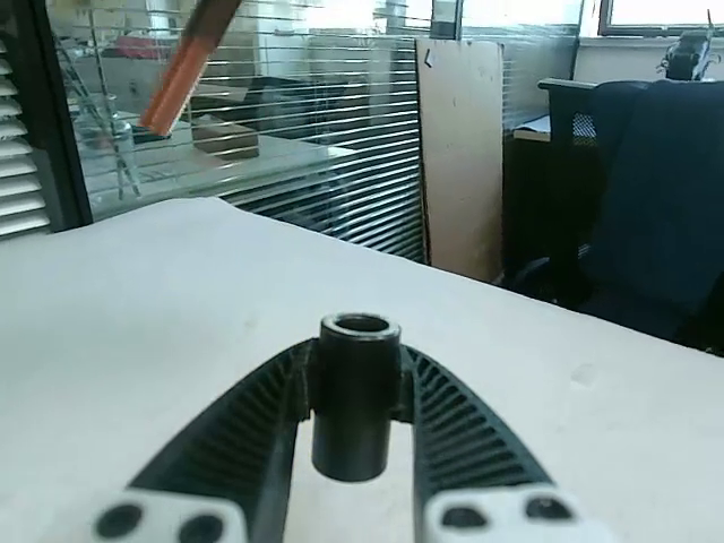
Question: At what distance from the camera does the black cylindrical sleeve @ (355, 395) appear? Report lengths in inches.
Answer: 4.9 inches from the camera.

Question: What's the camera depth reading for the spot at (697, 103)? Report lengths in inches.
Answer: Somewhere near 20.7 inches.

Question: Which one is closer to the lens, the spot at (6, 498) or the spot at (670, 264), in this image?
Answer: The spot at (6, 498), I think.

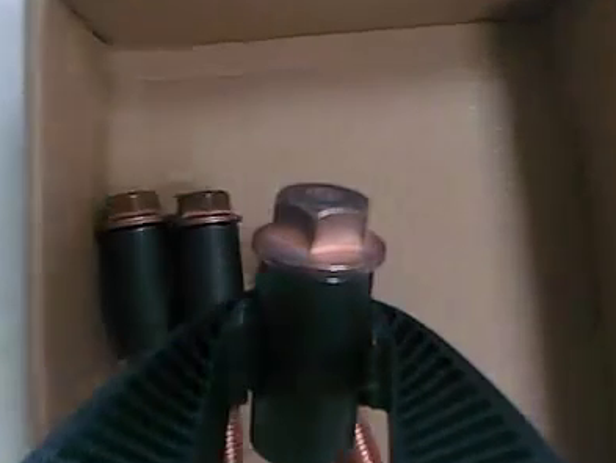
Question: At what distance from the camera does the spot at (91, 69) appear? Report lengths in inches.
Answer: 7.8 inches from the camera.

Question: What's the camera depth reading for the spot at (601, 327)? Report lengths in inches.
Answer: Somewhere near 8.0 inches.

